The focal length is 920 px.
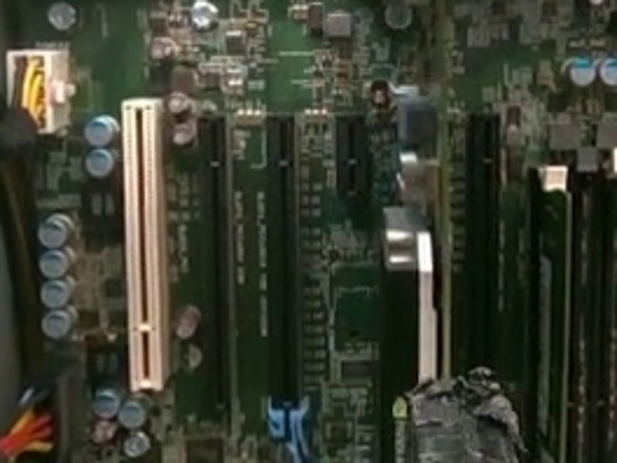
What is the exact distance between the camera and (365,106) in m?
0.281

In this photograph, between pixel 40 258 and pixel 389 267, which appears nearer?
pixel 389 267

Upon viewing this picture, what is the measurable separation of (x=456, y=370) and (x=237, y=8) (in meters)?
0.131

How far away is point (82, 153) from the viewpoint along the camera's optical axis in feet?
0.932

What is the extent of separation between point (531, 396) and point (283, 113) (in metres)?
0.119

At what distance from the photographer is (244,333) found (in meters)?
0.294

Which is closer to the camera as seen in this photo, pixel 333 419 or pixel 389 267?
pixel 389 267

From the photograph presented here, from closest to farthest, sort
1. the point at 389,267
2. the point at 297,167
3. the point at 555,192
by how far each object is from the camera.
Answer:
the point at 389,267 < the point at 555,192 < the point at 297,167

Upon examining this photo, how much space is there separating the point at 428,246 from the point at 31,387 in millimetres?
128

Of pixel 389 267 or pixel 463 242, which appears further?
pixel 463 242

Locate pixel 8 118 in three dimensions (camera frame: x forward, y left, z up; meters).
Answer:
(0.240, 0.075, 0.029)

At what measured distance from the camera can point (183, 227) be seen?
0.945ft

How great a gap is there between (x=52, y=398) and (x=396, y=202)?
0.376 ft

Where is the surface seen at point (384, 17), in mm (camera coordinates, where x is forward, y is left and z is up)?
(276, -23, 65)

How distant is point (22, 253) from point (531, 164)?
0.514 feet

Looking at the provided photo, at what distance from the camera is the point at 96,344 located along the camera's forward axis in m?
0.292

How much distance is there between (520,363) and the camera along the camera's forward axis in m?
0.292

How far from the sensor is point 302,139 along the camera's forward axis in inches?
11.14

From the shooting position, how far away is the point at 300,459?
0.293 metres

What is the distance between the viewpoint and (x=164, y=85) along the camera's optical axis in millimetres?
281

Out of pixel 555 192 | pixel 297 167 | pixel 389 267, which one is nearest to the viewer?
pixel 389 267

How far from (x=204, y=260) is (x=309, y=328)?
0.128 ft

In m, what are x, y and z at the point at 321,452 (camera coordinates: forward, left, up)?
(0.300, -0.005, -0.069)
